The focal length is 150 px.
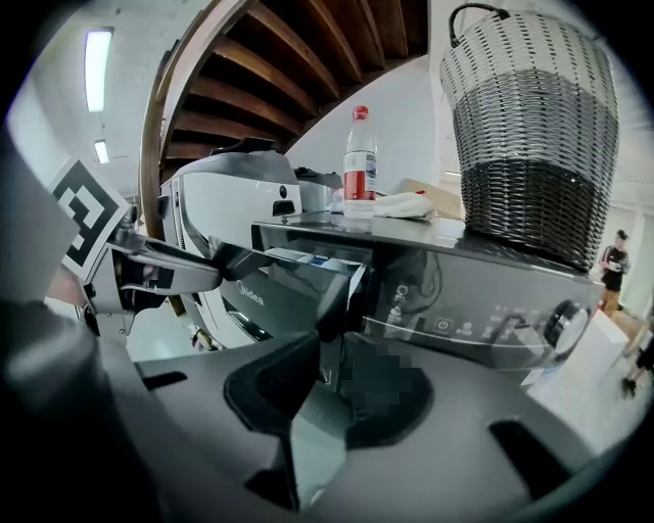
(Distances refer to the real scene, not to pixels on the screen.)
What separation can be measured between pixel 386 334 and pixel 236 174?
1.850ft

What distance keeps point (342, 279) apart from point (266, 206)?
520 mm

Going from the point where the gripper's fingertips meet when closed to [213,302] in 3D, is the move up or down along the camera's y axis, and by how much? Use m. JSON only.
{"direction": "down", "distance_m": 0.124}

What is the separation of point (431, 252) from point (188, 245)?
0.71 metres

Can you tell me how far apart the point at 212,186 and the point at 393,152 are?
1.49 m

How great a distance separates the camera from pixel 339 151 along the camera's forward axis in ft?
4.53

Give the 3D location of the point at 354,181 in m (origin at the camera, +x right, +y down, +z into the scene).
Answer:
(0.042, -0.142, 0.263)

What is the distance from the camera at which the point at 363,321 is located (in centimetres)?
17.3

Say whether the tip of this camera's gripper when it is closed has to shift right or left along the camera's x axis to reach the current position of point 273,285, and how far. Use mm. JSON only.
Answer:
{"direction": "left", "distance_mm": 42}

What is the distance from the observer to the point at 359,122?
237mm

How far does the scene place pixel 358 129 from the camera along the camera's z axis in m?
0.24

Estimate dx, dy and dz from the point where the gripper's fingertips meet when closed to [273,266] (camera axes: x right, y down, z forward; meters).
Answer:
(-0.041, -0.047, 0.016)

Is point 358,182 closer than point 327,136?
Yes

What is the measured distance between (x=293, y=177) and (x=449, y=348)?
78.8 centimetres

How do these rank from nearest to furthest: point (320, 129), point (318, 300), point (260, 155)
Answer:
1. point (318, 300)
2. point (260, 155)
3. point (320, 129)

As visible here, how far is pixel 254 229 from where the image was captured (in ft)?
0.78

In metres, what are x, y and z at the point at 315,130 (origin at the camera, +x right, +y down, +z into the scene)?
(-0.170, -1.373, 1.360)

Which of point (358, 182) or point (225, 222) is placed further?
point (225, 222)

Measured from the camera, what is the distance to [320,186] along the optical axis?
104.8 cm

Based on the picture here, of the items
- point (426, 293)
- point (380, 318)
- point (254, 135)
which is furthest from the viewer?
point (254, 135)

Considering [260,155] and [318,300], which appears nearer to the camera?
[318,300]

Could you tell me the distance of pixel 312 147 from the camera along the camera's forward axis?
1448mm

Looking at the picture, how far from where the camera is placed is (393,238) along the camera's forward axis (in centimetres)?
14.1

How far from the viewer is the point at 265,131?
121.0 cm

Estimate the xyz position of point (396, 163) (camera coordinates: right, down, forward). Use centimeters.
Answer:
(62.1, -89.6, 125.7)

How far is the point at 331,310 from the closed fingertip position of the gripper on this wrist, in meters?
0.02

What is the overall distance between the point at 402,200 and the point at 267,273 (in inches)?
14.45
